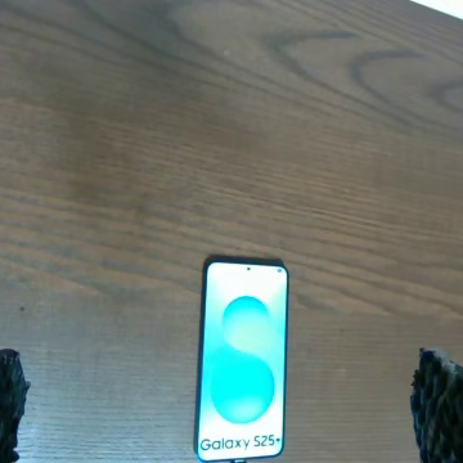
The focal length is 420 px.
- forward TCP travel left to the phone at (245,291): 221 mm
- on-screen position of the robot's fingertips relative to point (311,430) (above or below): above
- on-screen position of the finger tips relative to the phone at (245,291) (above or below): below
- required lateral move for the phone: right
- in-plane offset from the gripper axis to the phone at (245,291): 15 mm to the right, 126 mm down
